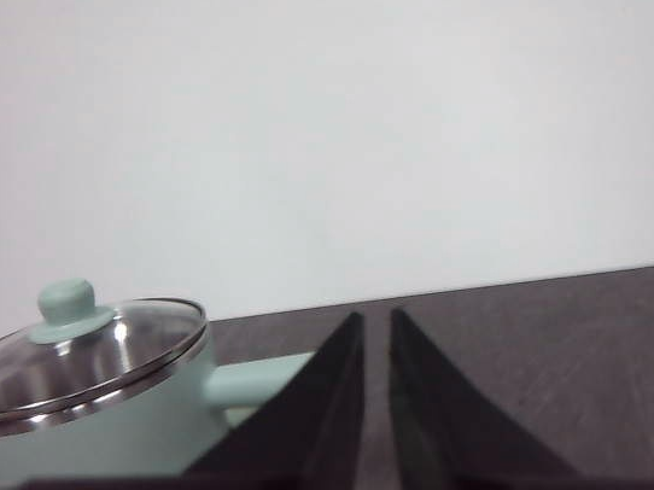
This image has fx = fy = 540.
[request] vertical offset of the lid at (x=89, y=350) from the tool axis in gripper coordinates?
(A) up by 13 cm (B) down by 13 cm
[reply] B
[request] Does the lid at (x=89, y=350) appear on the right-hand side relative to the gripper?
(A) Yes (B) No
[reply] B
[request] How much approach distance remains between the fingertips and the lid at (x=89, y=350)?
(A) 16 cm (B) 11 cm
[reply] A
